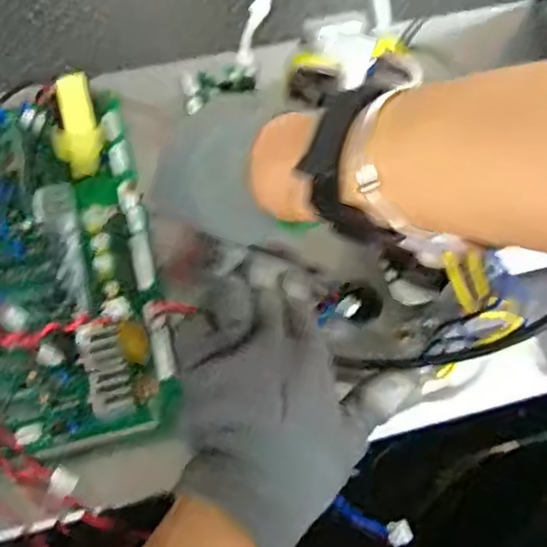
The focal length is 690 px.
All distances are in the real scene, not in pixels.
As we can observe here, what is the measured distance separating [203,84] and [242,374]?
0.232 m

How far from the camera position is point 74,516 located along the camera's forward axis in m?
0.386

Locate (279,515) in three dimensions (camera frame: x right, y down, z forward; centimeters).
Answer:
(0.2, 11.3, 34.1)

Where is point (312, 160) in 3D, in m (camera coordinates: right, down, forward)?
(0.016, -0.049, 0.293)

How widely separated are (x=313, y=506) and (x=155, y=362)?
0.118 metres

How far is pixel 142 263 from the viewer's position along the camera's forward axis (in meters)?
0.425

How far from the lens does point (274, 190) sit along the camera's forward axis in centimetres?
32.3

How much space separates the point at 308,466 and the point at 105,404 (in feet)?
0.362

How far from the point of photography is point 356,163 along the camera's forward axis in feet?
0.906

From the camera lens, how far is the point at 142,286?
1.387 feet

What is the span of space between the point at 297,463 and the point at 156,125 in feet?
0.838

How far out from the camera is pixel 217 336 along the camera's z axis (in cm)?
37.9

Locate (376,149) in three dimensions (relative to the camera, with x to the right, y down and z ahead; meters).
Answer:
(0.039, -0.050, 0.269)

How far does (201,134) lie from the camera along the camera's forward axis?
1.587 feet

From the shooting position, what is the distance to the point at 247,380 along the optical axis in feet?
1.166

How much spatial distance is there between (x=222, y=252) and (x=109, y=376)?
0.123 meters

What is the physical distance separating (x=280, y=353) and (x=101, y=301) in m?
0.109

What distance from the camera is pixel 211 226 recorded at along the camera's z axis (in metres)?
0.494
